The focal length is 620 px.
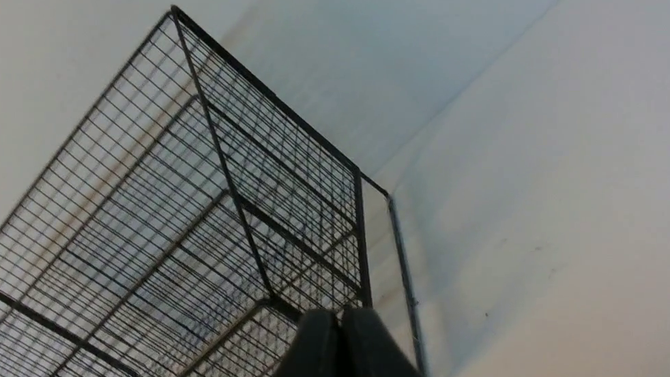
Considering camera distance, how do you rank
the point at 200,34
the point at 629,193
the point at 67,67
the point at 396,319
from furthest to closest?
the point at 67,67
the point at 200,34
the point at 396,319
the point at 629,193

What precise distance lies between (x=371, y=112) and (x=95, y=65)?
0.26m

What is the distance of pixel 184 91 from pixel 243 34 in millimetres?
77

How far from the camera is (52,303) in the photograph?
71.1 centimetres

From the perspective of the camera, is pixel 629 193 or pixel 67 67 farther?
pixel 67 67

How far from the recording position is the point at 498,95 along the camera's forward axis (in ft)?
1.74

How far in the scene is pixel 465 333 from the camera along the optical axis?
383mm

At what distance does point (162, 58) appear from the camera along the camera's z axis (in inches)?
22.07

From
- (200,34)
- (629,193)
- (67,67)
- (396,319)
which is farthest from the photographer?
(67,67)

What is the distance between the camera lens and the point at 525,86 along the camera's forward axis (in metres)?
0.50

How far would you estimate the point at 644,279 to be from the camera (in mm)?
308

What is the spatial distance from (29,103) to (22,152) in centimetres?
5.5

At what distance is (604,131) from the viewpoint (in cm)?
39.7

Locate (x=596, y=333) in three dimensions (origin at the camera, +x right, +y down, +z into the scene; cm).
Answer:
(12.9, 7.2, 31.0)

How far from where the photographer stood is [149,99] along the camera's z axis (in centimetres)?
57.3

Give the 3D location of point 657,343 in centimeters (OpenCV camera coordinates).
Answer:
(14.5, 7.0, 28.2)

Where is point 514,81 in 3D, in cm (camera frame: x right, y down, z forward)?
(14.9, -8.9, 52.3)

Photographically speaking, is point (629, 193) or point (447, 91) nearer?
point (629, 193)

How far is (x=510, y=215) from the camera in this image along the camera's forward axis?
41.8 centimetres

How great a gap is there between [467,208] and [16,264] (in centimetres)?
50.5

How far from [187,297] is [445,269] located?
368 mm

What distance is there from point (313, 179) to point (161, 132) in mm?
176

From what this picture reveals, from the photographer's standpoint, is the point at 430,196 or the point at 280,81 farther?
the point at 280,81
